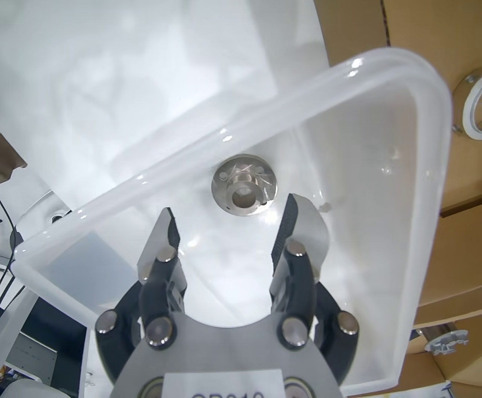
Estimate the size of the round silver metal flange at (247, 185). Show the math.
Actual span: about 5.6 cm
Edge pixels: (211, 185), (276, 185)
Span in pixels = 276 - 211 = 65 px
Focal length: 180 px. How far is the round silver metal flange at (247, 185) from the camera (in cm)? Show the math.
Depth = focal length * actual span / span in pixels = 180 * 5.6 / 65 = 15.5 cm
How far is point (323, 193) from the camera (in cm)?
17.7
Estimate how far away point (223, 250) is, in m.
0.224
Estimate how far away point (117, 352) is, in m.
0.060
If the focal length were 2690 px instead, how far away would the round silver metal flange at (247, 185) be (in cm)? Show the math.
Depth = focal length * actual span / span in pixels = 2690 * 5.6 / 65 = 231.8 cm
